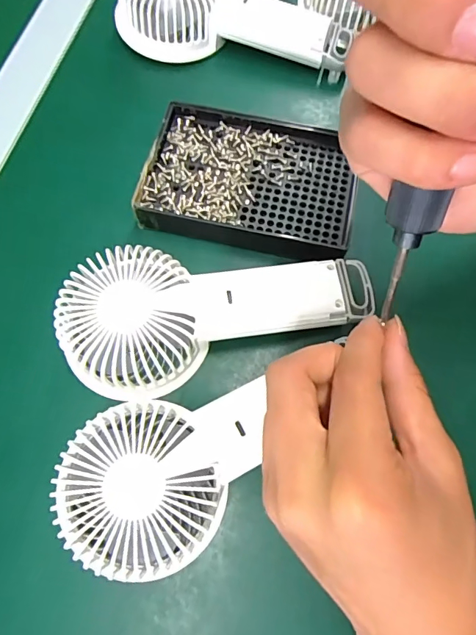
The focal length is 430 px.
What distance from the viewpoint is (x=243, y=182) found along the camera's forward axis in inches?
11.27

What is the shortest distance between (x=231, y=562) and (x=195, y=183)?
0.750 ft

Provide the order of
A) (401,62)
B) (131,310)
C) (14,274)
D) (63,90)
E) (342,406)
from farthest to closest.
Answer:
(63,90) > (14,274) > (131,310) > (342,406) > (401,62)

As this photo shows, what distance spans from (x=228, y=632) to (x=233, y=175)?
0.868 ft

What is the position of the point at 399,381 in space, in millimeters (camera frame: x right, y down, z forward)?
(69, 27, 183)

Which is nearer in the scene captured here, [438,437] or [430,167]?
[430,167]

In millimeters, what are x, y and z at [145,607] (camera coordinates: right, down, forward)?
(-48, 150, 222)

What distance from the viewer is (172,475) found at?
0.669 feet

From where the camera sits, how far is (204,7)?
31.2 centimetres

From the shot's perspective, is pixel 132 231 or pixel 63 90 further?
pixel 63 90

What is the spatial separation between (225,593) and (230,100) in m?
0.332

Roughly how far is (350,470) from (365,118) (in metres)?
0.112

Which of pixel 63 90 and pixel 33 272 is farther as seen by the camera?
pixel 63 90

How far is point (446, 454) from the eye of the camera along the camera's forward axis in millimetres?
170

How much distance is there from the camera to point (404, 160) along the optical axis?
0.430 ft

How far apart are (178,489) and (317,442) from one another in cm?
8.0

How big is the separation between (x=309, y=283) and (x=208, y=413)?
0.094 m

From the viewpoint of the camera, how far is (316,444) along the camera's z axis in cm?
15.8

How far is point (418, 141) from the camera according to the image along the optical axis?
0.417 ft

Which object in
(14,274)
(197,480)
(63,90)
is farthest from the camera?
(63,90)

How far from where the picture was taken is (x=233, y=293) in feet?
0.799

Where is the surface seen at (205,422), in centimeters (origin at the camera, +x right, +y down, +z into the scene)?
(-1.7, 5.4, 22.2)

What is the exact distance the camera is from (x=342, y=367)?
173 mm
